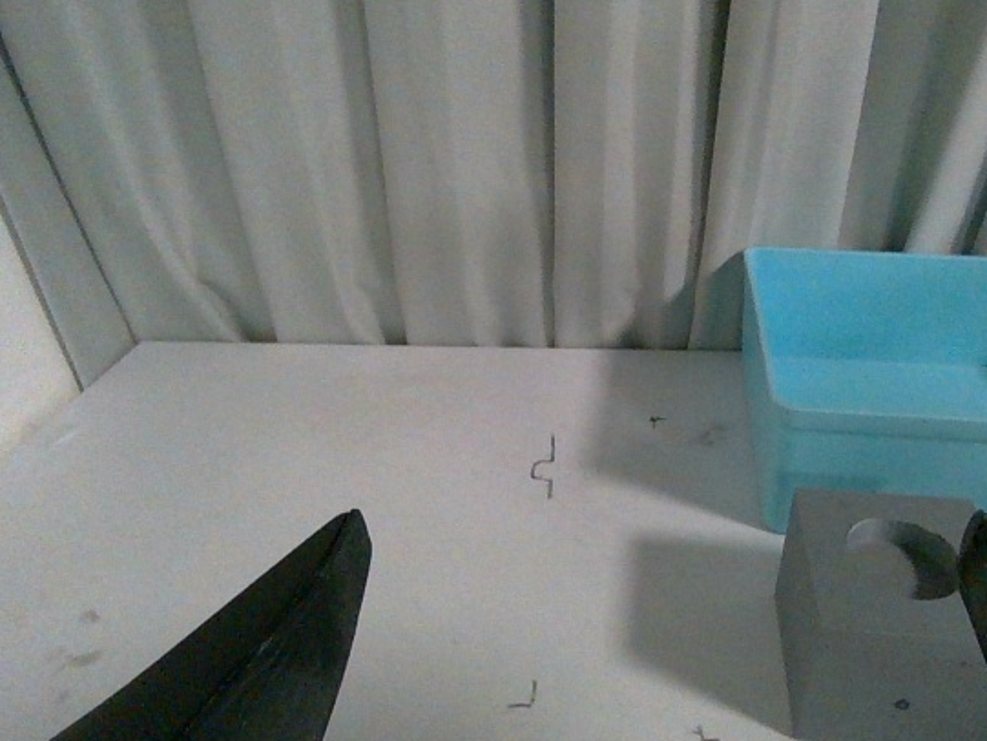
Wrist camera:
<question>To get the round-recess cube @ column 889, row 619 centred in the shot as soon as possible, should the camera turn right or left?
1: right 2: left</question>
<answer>1</answer>
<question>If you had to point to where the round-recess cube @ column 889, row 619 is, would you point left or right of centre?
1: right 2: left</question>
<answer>1</answer>
